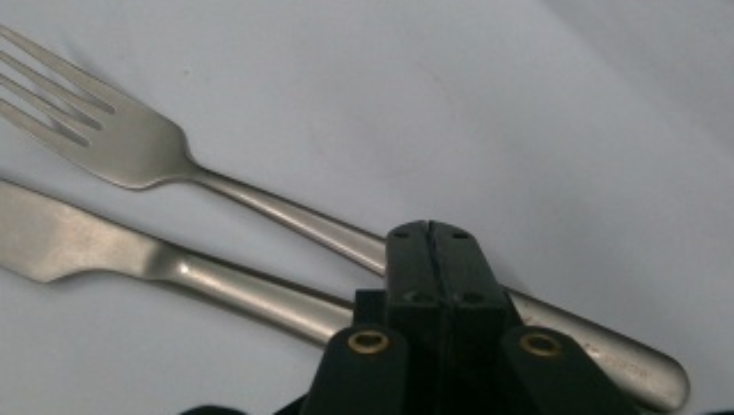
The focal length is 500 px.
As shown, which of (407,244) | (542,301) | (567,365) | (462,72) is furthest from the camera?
(462,72)

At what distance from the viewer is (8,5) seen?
0.168m

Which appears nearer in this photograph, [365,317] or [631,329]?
[365,317]

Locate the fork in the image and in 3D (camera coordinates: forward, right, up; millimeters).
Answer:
[143, 154], at (136, -61, 14)

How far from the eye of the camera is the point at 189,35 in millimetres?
155

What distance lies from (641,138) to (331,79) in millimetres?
84

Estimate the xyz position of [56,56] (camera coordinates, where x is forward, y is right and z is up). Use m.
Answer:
(0.156, -0.096, 0.047)

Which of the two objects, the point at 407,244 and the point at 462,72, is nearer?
the point at 407,244

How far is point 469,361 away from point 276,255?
0.063 meters

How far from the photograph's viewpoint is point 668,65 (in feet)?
0.439

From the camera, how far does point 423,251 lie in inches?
3.53

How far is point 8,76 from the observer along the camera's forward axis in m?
0.155

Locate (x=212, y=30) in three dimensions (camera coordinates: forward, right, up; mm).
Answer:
(154, -47, 54)

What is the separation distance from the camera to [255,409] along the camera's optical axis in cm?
10.8

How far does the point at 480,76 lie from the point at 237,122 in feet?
0.225

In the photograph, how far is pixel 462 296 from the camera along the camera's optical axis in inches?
2.94

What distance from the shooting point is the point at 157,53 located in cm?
15.3

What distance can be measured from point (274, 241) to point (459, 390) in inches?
2.58

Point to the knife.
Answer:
[63,239]
